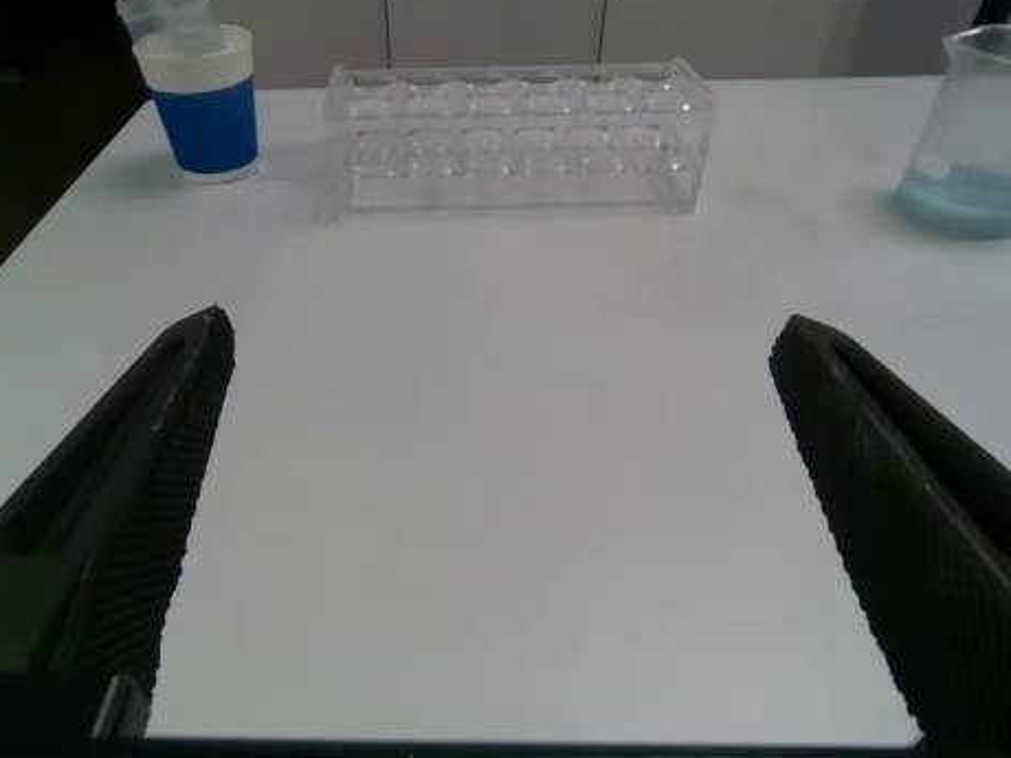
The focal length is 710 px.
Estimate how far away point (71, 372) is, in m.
0.352
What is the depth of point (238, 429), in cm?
32.0
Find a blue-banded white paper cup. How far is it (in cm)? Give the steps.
Position in the image: (201, 84)
Edge pixels: (194, 55), (201, 180)
Span in pixels = sqrt((201 - 194)^2 + (180 - 55)^2) = 125 px
Physical span: about 8.5 cm
Distance = focal length * physical span / span in pixels = 710 * 8.5 / 125 = 48.3 cm
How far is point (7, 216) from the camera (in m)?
2.068
